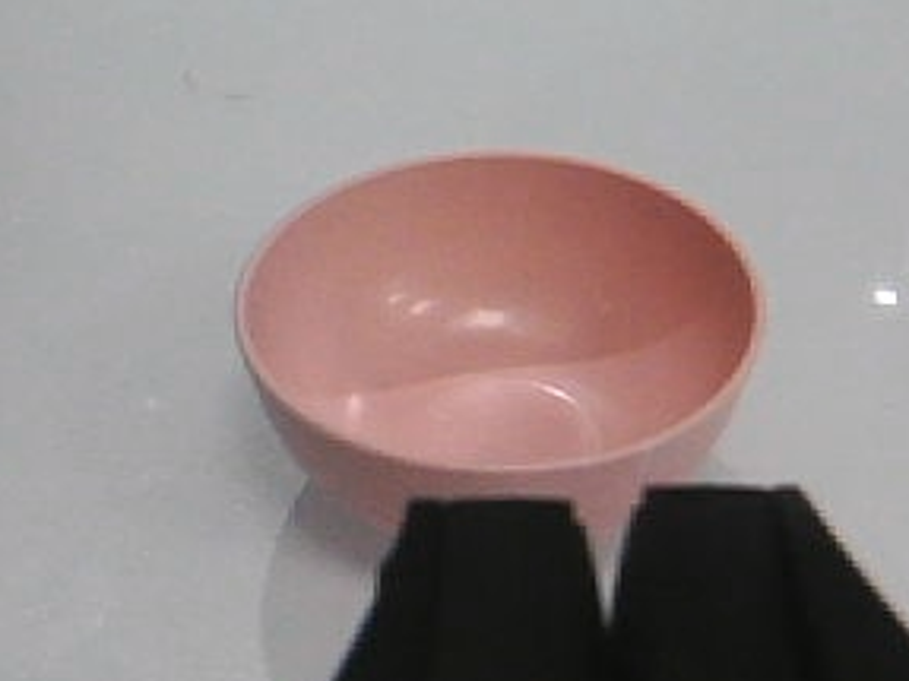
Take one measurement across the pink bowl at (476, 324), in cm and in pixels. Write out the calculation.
Actual size ≈ 12.9 cm
Edge pixels: (238, 337), (754, 344)
Size in the image = √((754 - 238)² + (344 - 337)²) = 516 px
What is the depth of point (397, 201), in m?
0.446
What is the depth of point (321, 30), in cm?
64.4
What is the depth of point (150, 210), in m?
0.529
